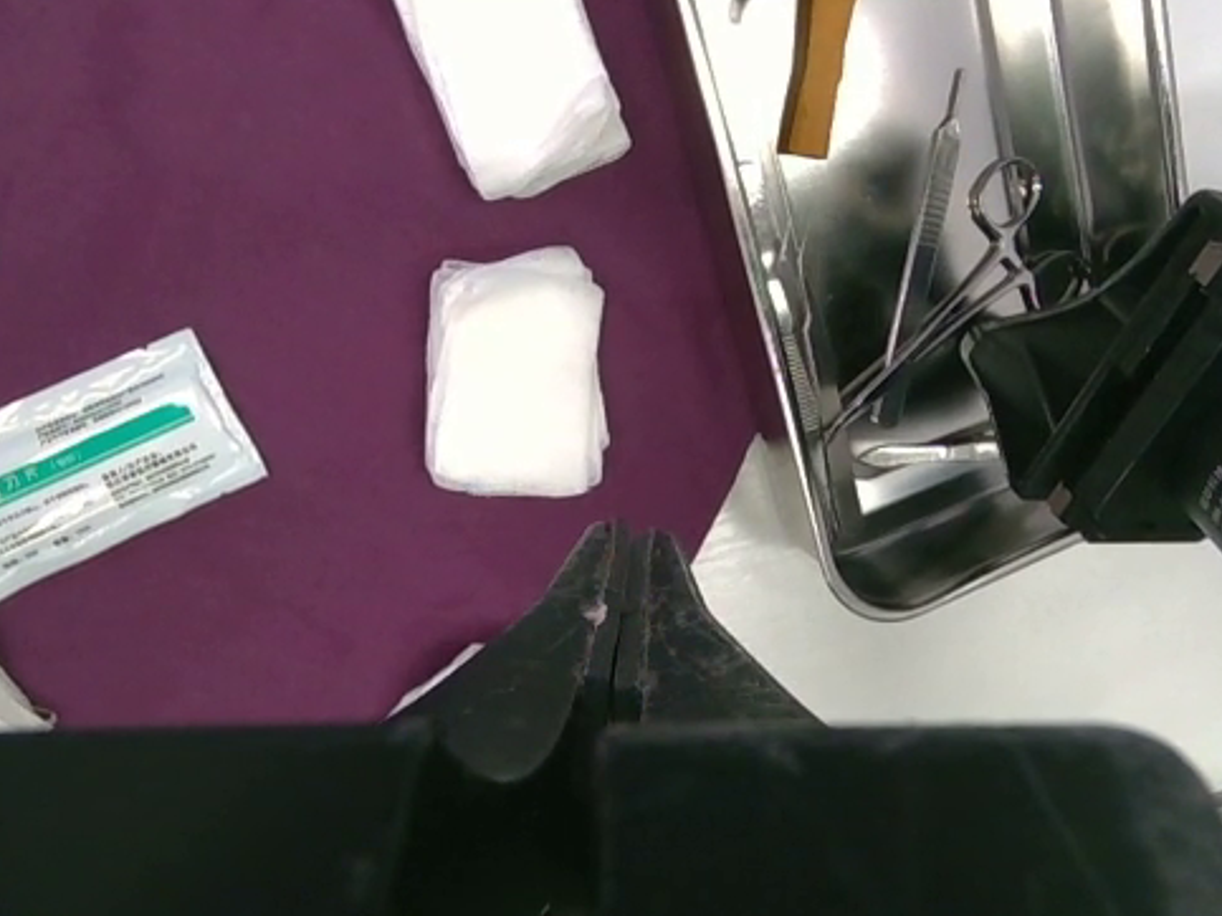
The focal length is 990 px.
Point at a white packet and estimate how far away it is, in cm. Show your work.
Location: (34, 487)
Opposite edges: (28, 398), (100, 549)
Size in the image = √((100 − 28)² + (549 − 398)²) = 167 px
Actual size ≈ 4.7 cm
Depth = focal length × actual size ÷ size in the image = 990 × 4.7 ÷ 167 = 27.9 cm
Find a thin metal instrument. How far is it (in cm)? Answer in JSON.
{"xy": [922, 259], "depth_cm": 34.5}
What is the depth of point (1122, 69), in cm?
32.7
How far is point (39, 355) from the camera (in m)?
0.273
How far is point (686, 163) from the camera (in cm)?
31.6
